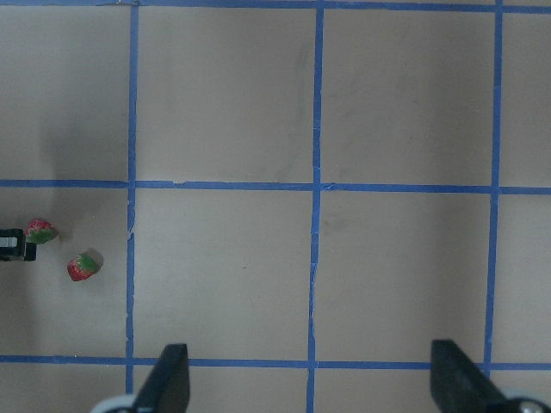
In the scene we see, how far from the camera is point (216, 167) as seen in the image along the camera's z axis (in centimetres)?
52.9

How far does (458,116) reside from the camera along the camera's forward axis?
528mm

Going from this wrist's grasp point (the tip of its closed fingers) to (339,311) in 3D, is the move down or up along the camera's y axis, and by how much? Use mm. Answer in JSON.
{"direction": "down", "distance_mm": 81}

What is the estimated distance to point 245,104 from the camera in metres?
0.527

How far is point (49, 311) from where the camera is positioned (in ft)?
1.748

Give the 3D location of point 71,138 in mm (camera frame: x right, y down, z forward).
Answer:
(-271, -93, 527)

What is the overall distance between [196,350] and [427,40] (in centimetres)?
51.4

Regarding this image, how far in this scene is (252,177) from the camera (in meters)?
0.530

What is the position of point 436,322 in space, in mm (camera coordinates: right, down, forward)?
(214, 153, 535)

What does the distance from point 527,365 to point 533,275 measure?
122 mm

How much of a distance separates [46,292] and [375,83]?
51.9 centimetres

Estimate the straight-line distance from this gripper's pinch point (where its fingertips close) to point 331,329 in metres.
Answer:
0.394

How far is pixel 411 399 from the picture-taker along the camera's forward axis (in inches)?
21.17

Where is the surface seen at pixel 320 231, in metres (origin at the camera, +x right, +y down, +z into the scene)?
(0.059, 0.030, 0.532)

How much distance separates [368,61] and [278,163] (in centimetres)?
17.9

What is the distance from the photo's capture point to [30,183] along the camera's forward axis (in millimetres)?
528

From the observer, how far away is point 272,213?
531 millimetres

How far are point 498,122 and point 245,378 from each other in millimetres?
480

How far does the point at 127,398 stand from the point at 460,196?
522 mm

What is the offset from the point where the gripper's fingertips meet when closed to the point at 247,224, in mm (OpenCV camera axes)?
(-51, -37, 371)

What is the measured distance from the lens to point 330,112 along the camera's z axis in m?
0.528

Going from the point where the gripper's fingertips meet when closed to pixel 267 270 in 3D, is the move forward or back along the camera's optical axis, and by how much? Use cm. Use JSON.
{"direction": "forward", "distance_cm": 37.2}
